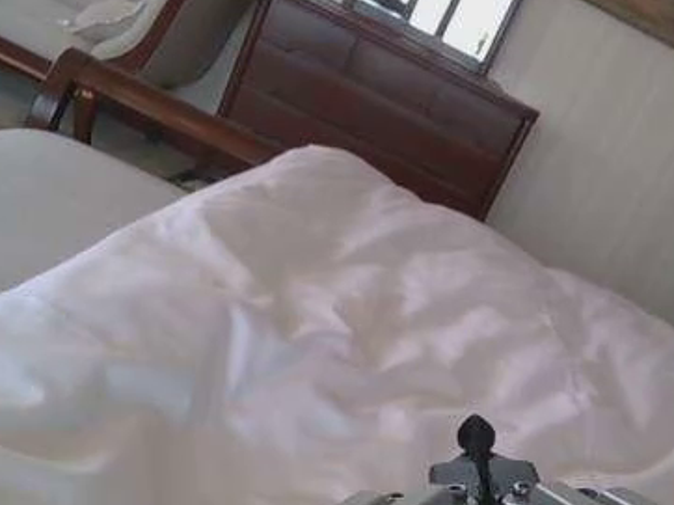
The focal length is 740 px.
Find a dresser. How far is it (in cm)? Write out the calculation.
Pixel: (324, 73)
Opposite edges: (242, 47), (510, 165)
Size in pixels = √((510 - 242)² + (165 - 47)²) = 293 px
Actual size ≈ 112.3 cm
Depth = focal length × actual size / size in pixels = 740 × 112.3 / 293 = 283.6 cm
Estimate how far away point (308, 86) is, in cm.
282.3
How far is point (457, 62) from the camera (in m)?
3.217
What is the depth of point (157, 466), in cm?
40.6
